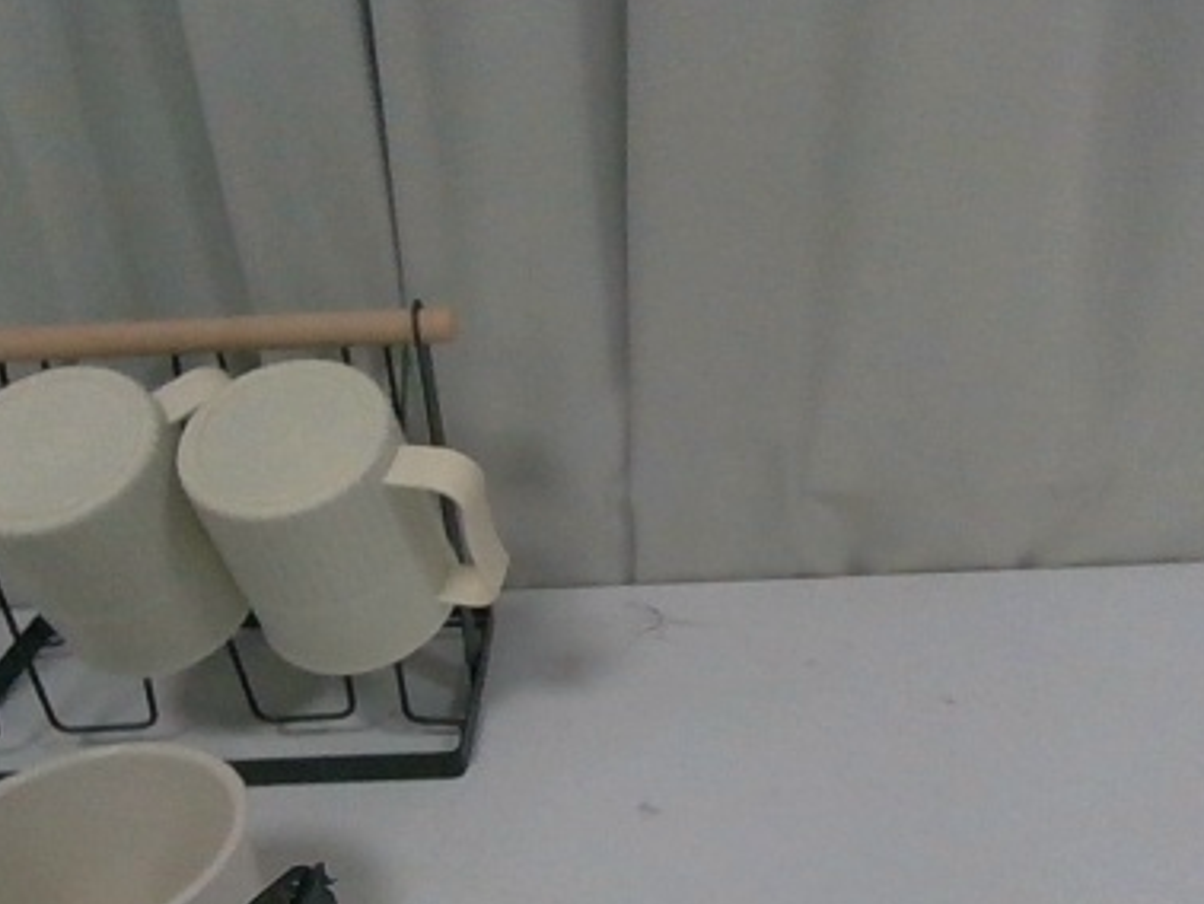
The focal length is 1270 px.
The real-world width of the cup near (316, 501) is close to 3.3 inches.
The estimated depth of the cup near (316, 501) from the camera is 16.6 inches.
